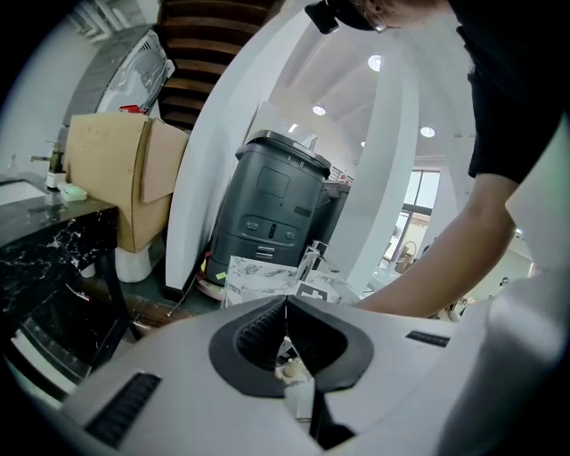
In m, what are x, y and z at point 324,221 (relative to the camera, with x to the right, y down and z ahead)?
(0.335, -0.070, 1.096)

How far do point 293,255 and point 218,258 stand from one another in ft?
1.475

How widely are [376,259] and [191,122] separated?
2705mm

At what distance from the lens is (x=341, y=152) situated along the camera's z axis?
185.14 inches

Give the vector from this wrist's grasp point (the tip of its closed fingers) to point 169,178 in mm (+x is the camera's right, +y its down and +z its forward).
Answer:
(-456, -253, 302)

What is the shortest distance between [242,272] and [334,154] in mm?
5693

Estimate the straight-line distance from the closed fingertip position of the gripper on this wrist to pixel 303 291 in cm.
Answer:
11.8

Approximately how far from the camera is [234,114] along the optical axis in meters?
0.616

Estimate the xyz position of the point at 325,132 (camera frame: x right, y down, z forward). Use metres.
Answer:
(1.551, -3.695, 4.325)

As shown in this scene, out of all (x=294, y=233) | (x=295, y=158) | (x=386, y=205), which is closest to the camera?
(x=386, y=205)

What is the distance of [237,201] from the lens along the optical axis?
2.173ft

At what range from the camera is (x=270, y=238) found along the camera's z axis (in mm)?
746

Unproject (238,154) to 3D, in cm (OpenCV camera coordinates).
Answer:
(-26.0, -42.4, 67.8)

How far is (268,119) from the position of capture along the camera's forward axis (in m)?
1.431

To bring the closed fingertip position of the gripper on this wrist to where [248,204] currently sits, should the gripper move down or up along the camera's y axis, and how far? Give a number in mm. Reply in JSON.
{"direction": "up", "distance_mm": 182}

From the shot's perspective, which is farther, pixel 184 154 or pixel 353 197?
pixel 353 197

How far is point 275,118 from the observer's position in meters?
1.458

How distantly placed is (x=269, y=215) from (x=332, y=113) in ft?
19.390

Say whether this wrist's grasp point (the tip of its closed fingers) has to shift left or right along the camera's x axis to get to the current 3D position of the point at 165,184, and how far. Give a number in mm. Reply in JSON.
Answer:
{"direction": "left", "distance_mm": 458}

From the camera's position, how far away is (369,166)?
2.057 feet

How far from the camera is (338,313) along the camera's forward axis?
0.236 feet

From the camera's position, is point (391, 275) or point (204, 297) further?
point (391, 275)

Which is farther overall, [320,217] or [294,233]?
[320,217]

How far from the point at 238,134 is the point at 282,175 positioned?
70.4 centimetres

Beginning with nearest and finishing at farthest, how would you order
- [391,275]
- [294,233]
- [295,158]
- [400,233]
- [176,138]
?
1. [176,138]
2. [295,158]
3. [294,233]
4. [391,275]
5. [400,233]

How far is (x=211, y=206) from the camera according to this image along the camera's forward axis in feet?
3.089

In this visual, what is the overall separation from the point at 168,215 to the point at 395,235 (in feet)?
20.722
